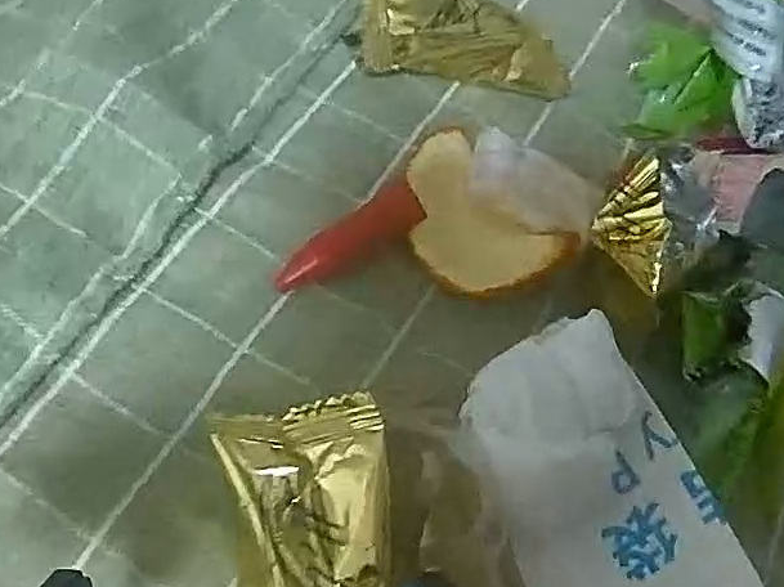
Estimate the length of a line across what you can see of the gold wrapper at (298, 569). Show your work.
True span ~ 3.2 cm
Opposite edges: (240, 569), (393, 569)
Span in pixels = 393 - 240 = 153 px
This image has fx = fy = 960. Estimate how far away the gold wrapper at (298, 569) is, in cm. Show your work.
Depth = focal length * true span / span in pixels = 960 * 3.2 / 153 = 20.1 cm
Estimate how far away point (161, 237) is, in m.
0.247
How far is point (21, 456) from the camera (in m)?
0.214
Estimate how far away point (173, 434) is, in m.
0.224
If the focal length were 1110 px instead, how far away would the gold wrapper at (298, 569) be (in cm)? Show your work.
Depth = focal length * true span / span in pixels = 1110 * 3.2 / 153 = 23.2 cm
